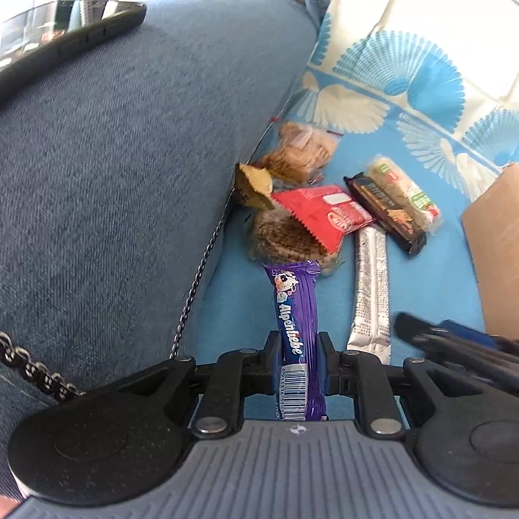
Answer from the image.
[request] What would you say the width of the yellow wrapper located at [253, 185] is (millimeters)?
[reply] Probably around 27 millimeters.
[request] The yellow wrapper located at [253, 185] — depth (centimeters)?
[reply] Around 18.8 centimeters.
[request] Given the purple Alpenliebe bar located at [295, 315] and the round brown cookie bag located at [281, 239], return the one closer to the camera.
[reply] The purple Alpenliebe bar is the nearer one.
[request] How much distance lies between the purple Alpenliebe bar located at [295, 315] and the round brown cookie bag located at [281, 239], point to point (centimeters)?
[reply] The distance is about 9.9 centimeters.
